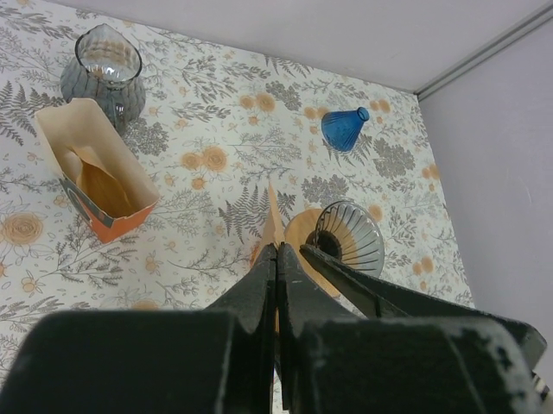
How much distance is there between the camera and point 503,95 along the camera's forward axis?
80.6cm

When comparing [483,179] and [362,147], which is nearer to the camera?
[362,147]

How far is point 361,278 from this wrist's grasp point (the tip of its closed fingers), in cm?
6.1

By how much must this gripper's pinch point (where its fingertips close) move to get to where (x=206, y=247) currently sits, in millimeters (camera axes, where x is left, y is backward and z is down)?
(112, -370, 42)

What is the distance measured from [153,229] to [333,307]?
44.9cm

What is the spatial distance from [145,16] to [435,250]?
0.769 meters

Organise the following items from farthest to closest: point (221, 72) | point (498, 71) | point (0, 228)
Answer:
1. point (498, 71)
2. point (221, 72)
3. point (0, 228)

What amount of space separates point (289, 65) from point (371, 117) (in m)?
0.240

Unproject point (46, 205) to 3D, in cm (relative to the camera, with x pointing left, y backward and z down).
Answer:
(29.9, -42.6, -0.3)

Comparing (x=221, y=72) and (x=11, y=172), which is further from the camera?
(x=221, y=72)

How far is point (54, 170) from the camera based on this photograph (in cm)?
35.1

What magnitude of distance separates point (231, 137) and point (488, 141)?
0.654 m

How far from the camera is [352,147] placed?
2.465ft

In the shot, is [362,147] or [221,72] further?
[362,147]

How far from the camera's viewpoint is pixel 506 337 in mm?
33

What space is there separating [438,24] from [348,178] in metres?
0.377

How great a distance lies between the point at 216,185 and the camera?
1.824ft

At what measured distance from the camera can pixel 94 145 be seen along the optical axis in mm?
370

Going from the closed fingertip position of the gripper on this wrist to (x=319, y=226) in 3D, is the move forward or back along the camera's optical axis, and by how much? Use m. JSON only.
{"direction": "forward", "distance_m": 0.283}

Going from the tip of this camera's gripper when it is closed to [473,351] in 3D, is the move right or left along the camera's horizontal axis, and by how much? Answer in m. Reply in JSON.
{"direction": "right", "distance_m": 0.020}

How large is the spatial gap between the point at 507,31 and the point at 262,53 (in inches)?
22.56

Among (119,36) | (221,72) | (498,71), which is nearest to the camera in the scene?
(119,36)

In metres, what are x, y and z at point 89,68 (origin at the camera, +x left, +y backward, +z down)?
(0.247, -0.430, -0.179)

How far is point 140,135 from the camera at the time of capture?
513 millimetres

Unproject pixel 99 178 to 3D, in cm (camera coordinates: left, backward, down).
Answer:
(20.5, -37.8, -3.4)

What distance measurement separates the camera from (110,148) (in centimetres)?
37.3

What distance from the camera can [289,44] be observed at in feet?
2.245
